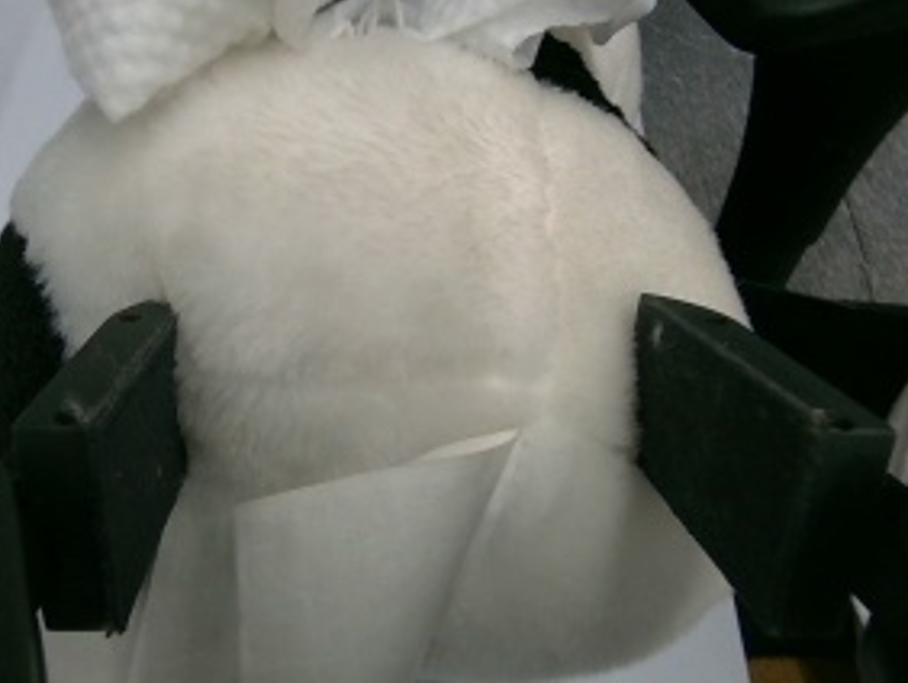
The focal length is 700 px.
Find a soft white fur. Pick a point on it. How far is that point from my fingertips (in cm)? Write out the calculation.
Where the fingertips would meet: pixel (411, 342), depth ≈ 11.4 cm
Soft white fur: pixel (400, 223), depth ≈ 8.8 cm
Forward = object depth − fingertip depth = 8.8 − 11.4 = -2.6 cm
Right of the fingertips ≈ -0.3 cm
Down from the fingertips ≈ -1.7 cm
Distance = √(forward² + right² + down²) = √((-2.6)² + (-0.3)² + (-1.7)²) = 3.1 cm
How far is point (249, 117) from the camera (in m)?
0.112
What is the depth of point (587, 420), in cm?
9.0
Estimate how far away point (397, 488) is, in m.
0.082
